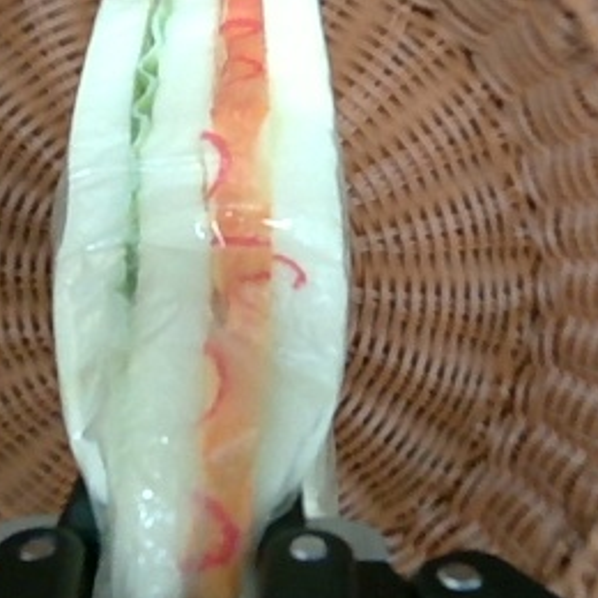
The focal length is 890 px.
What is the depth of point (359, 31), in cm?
27.5
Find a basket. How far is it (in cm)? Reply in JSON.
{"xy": [514, 208], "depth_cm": 28.4}
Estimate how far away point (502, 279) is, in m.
0.285
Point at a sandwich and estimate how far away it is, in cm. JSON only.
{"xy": [201, 318], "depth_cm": 13.1}
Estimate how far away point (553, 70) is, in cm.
25.3
